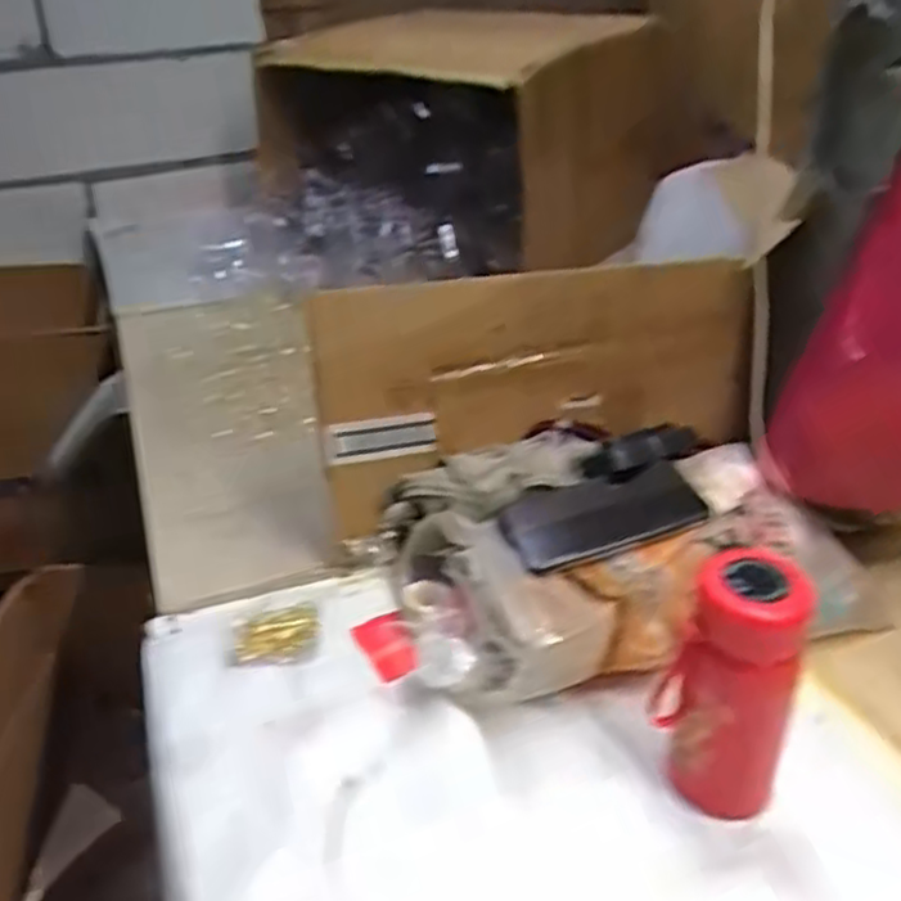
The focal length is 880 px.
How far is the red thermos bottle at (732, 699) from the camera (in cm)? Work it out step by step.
Opposite edges: (763, 547), (702, 813)
True size ≈ 17.5 cm
Size in the image = √((763 − 702)² + (813 − 547)²) = 273 px
Depth = focal length × true size / size in the image = 880 × 17.5 / 273 = 56.4 cm
